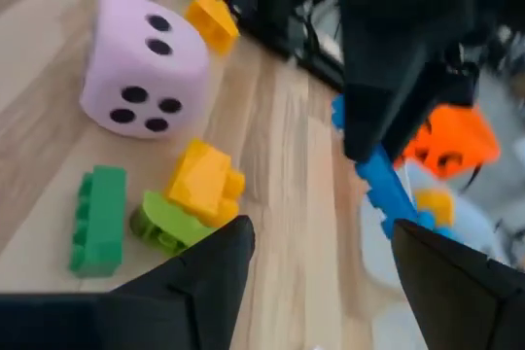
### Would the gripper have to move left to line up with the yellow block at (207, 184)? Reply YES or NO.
YES.

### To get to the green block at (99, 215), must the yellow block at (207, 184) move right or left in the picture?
Left.

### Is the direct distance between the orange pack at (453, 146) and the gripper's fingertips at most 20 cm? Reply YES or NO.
NO.

